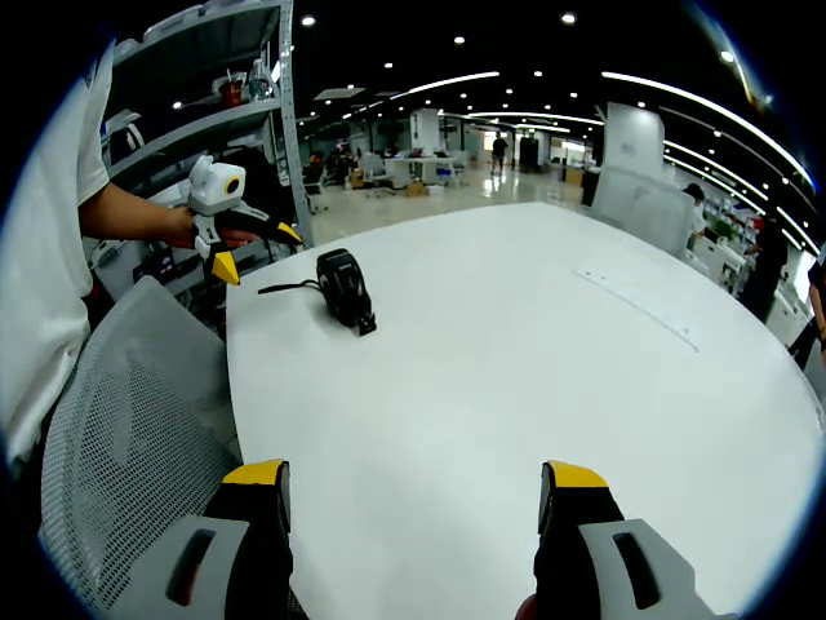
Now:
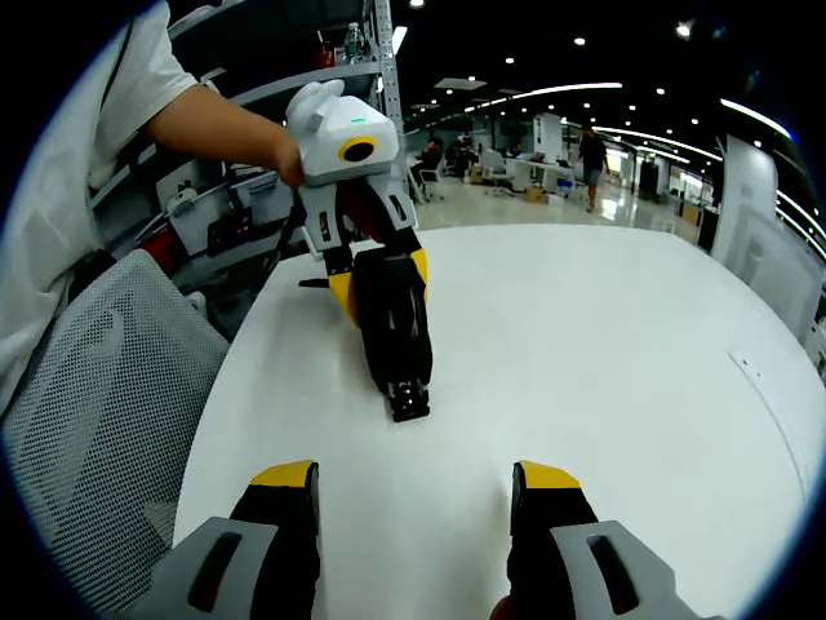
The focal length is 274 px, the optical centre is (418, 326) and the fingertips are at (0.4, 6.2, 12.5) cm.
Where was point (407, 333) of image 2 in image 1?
[356, 292]
